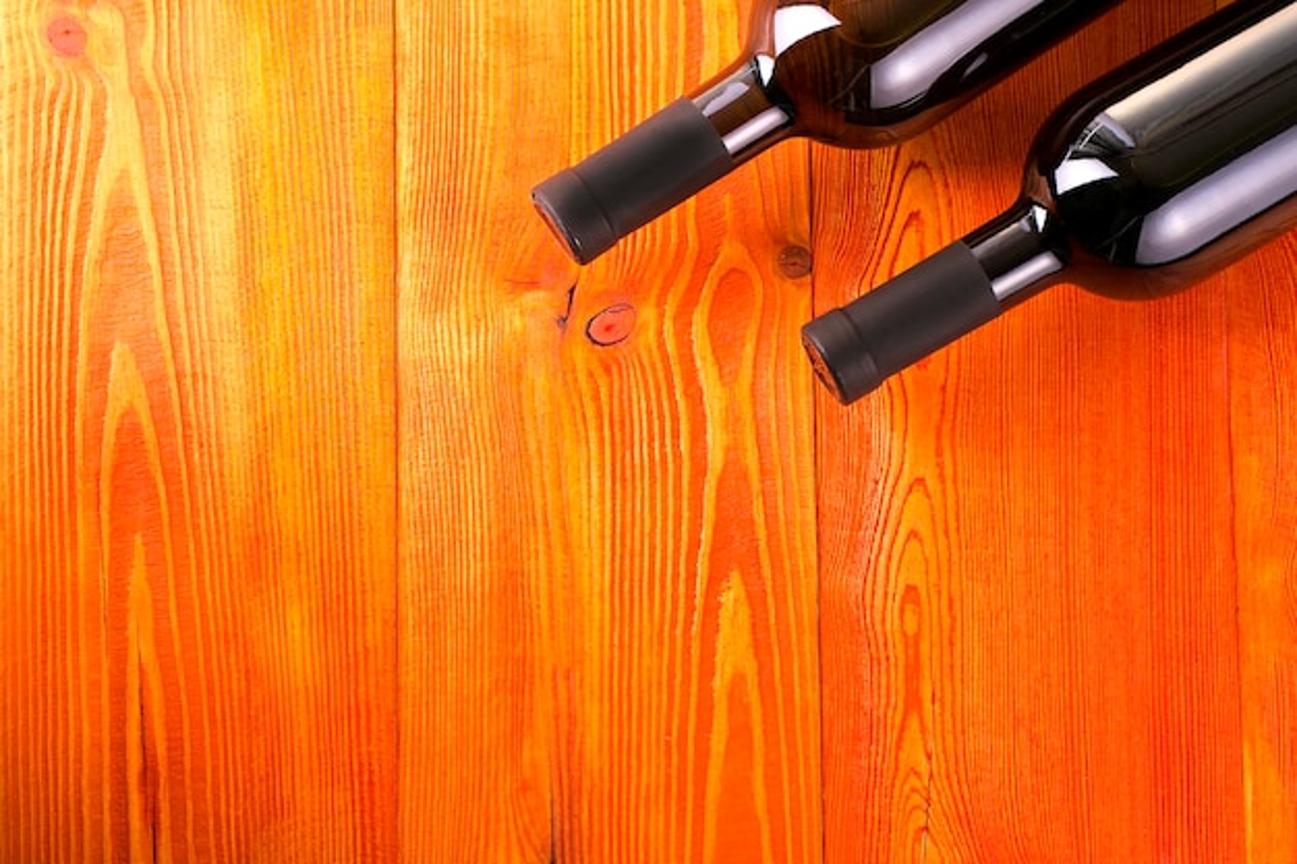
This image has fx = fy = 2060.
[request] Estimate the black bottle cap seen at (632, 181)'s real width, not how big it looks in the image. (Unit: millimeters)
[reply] It's about 30 mm across.
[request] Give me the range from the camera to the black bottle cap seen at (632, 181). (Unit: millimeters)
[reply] Roughly 716 mm from the viewpoint.
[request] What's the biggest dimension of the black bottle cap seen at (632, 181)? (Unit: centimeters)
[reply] 6.7 cm, roughly.
